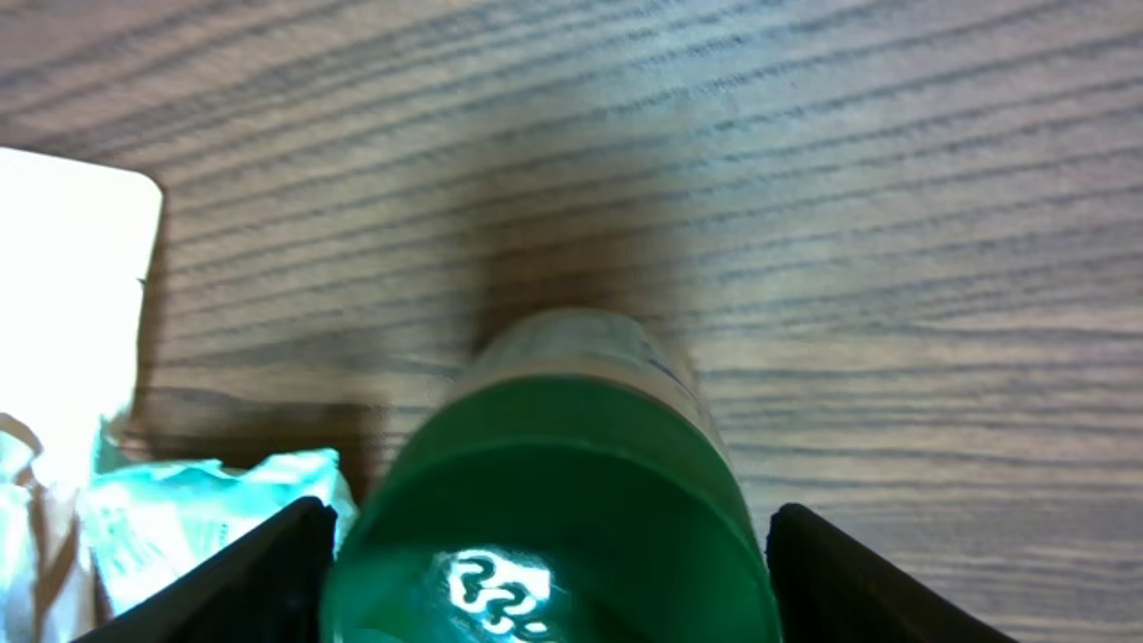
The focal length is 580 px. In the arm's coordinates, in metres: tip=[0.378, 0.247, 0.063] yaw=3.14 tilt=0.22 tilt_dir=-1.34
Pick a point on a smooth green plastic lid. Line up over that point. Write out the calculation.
Smooth green plastic lid: pixel (558, 481)
Spot straight below the gripper: (564, 530)
Error right in the picture ≈ 0.000 m
Error up in the picture ≈ 0.016 m
Picture right, in the arm's axes = (cos(yaw), sin(yaw)) = (cos(3.14), sin(3.14)) = (-1.000, 0.002)
Picture up, in the arm's axes = (-sin(yaw), cos(yaw)) = (-0.002, -1.000)
Move = error right × picture right + error up × picture up = 0.000 × (-1.000, 0.002) + 0.016 × (-0.002, -1.000) = (0.000, -0.016) m
Target = tip + move = (0.378, 0.247) + (0.000, -0.016) = (0.378, 0.231) m
Distance to move = √(0.000² + (-0.016)²) = 0.016 m
Lined up before moving (within 0.02 m)? 0.016 < 0.02, so yes
